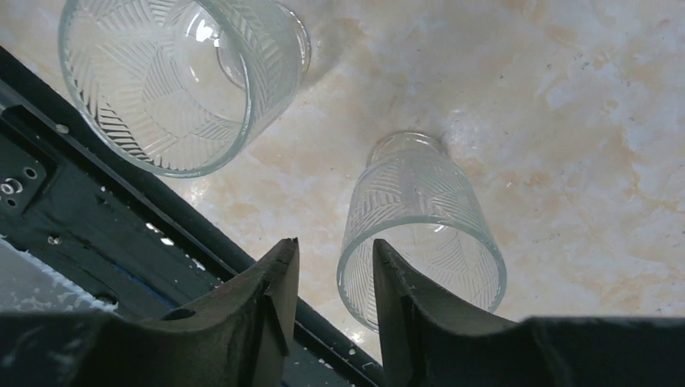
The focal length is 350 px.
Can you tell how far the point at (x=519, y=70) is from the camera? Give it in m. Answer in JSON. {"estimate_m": 0.202}
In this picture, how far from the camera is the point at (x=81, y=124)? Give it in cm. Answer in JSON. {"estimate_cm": 25.8}
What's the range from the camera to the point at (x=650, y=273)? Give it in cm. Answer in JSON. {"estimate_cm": 25.6}
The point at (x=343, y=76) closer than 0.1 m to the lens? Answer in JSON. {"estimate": false}
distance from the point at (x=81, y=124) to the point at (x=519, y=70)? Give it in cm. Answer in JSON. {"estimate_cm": 30.4}
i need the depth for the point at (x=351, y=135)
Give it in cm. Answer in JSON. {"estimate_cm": 23.2}
